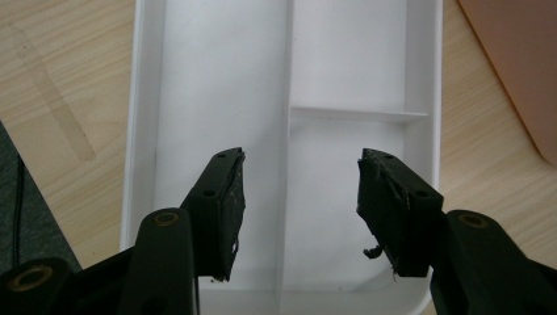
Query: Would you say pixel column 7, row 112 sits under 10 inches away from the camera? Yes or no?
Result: Yes.
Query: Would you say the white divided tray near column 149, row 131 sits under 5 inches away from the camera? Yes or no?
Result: No.
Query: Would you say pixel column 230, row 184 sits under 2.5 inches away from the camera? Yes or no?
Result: No.
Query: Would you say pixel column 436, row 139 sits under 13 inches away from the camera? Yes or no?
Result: Yes.
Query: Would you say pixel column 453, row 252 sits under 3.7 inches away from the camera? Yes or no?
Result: Yes.
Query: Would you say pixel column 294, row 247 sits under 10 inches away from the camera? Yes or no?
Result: Yes.
